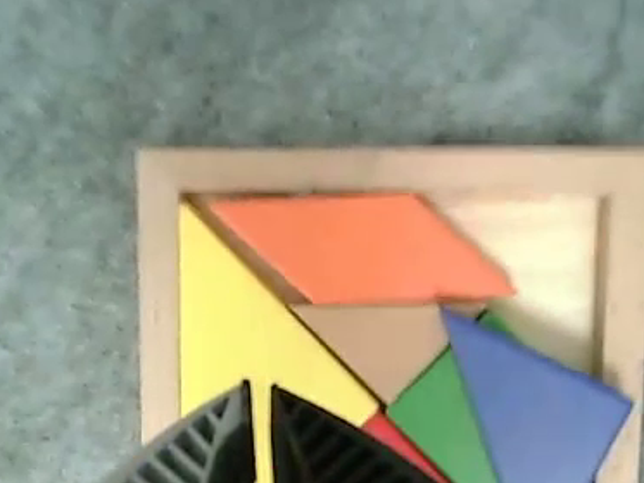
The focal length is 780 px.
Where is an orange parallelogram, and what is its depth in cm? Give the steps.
Position in the image: (349, 242)
Endpoints: (355, 194), (355, 304)
Span in the image = 304 - 194 = 110 px
Actual span ≈ 2.6 cm
Distance = focal length * actual span / span in the image = 780 * 2.6 / 110 = 18.4 cm
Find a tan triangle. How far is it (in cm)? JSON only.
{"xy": [380, 347], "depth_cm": 18.4}
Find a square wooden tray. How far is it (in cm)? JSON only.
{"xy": [394, 163], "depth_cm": 18.2}
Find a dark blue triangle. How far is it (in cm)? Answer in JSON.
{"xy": [532, 416], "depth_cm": 17.8}
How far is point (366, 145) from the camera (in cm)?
18.8
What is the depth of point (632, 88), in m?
0.182
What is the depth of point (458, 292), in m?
0.183
